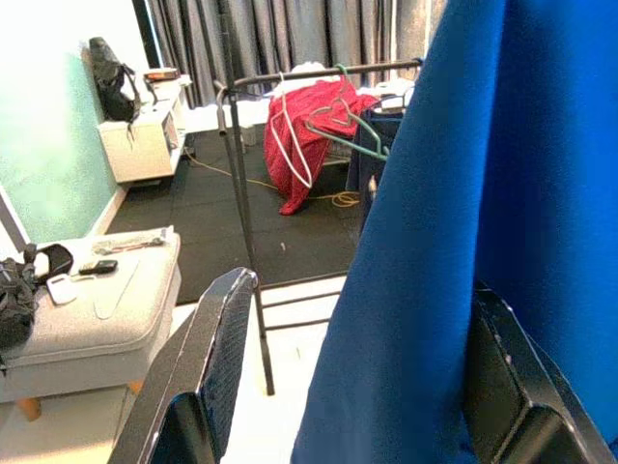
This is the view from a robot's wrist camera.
range to the spot at (518,410) = 3 inches.
camera depth of the spot at (85,243) = 47 inches.
the spot at (379,378) depth estimate = 3 inches.
the spot at (518,410) ↔ the spot at (379,378) distance = 1 inch.
extra camera distance the spot at (42,259) compared to the spot at (512,320) = 39 inches.
the spot at (487,407) z distance from camera = 3 inches.
est. distance the spot at (512,320) to the spot at (85,243) = 52 inches.
the spot at (472,93) depth estimate = 3 inches.
